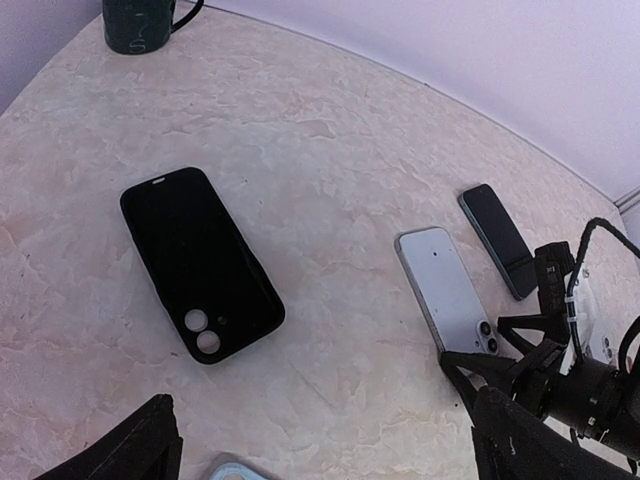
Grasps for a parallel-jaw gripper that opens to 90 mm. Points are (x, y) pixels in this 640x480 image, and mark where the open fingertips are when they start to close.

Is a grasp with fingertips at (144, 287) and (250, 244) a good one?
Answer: Yes

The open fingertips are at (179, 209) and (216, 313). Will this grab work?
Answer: No

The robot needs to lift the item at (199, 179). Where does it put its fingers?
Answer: [[142, 283], [246, 236]]

